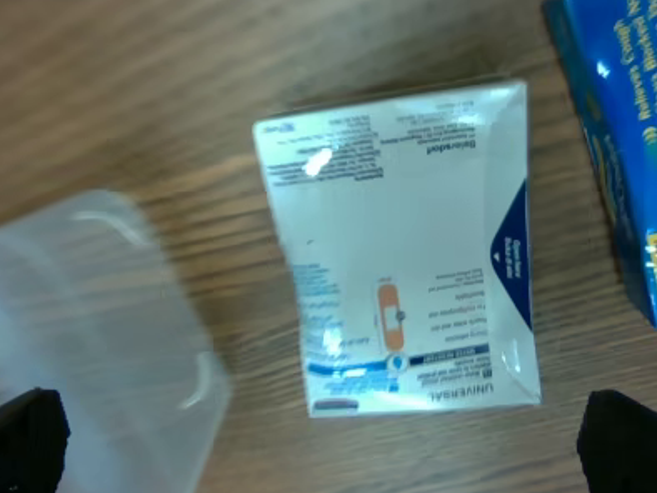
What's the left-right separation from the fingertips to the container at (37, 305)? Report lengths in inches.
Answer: 5.0 inches left
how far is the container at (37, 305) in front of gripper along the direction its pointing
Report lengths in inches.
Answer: 5.3 inches
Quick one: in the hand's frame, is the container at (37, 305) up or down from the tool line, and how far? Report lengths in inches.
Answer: 2.5 inches down
